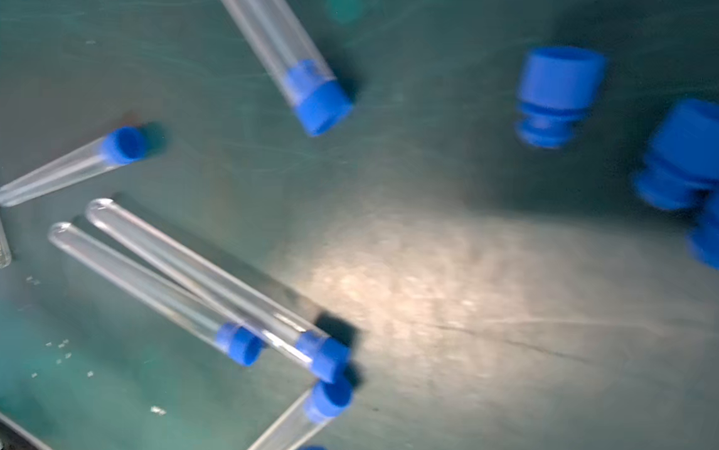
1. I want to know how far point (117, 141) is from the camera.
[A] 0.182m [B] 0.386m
[A]
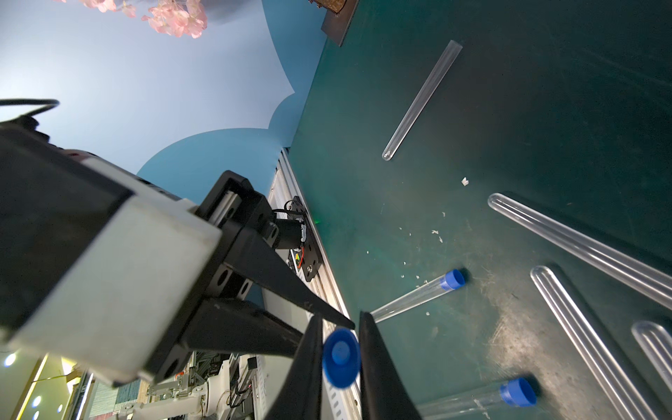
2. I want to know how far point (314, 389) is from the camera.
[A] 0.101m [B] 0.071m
[B]
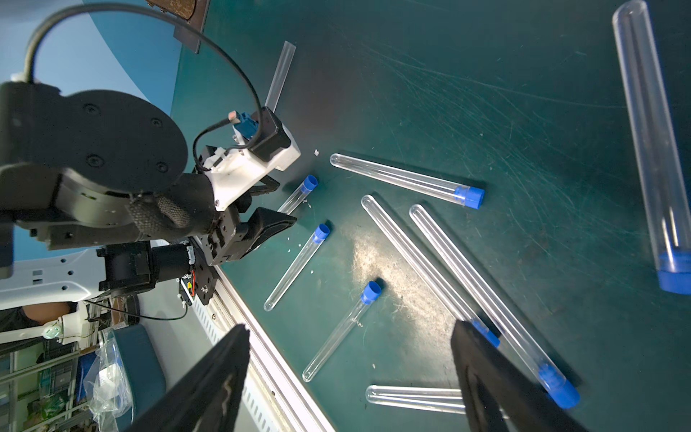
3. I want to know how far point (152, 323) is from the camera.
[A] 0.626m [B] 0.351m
[A]
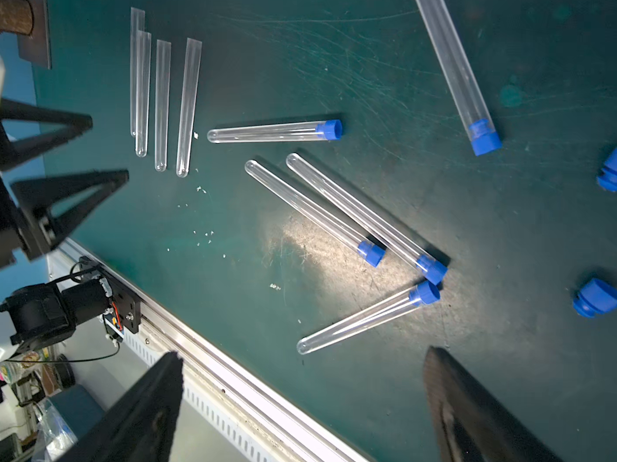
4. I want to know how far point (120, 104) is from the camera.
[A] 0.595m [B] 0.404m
[B]
